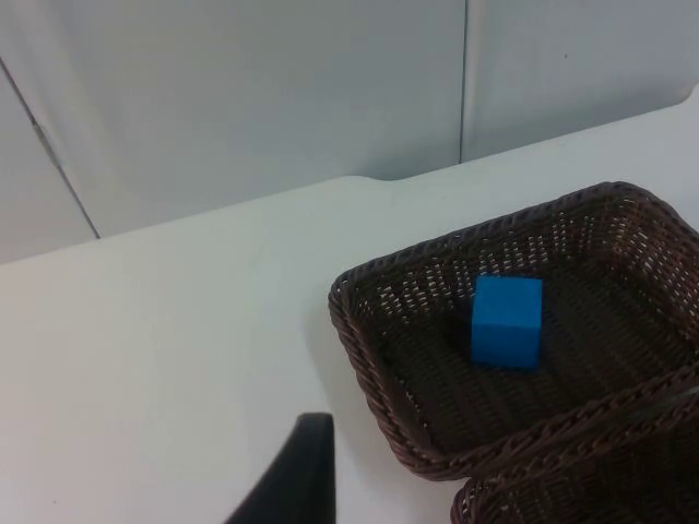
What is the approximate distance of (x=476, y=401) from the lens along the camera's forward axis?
508 millimetres

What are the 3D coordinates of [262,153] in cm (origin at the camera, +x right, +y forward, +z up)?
(-9.1, 67.0, 12.1)

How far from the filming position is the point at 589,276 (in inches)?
22.90

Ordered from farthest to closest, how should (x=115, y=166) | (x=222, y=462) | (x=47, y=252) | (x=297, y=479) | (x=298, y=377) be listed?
(x=47, y=252) → (x=115, y=166) → (x=298, y=377) → (x=222, y=462) → (x=297, y=479)

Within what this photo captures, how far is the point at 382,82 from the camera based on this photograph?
65.0 centimetres

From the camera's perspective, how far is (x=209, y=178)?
673 mm

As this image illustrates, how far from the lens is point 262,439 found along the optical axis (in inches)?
20.61

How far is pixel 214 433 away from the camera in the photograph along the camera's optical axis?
0.530 metres

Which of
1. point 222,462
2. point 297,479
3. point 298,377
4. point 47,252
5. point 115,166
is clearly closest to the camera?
point 297,479

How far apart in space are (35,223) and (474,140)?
0.459 meters

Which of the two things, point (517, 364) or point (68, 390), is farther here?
point (68, 390)

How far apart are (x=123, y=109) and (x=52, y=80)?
0.060 m

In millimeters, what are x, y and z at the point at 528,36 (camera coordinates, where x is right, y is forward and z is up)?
(171, 662, 233)

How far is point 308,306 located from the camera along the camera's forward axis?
0.607m

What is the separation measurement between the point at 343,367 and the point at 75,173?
309 millimetres

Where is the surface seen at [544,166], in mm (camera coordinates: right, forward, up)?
(199, 701, 113)

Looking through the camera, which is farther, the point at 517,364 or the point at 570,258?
the point at 570,258

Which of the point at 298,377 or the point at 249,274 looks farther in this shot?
the point at 249,274

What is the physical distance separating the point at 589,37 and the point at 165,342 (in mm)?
512

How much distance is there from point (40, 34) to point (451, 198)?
0.392 m

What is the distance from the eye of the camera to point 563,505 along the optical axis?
44.4 cm

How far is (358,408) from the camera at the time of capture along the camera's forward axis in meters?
0.533

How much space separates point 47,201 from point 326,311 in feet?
0.937
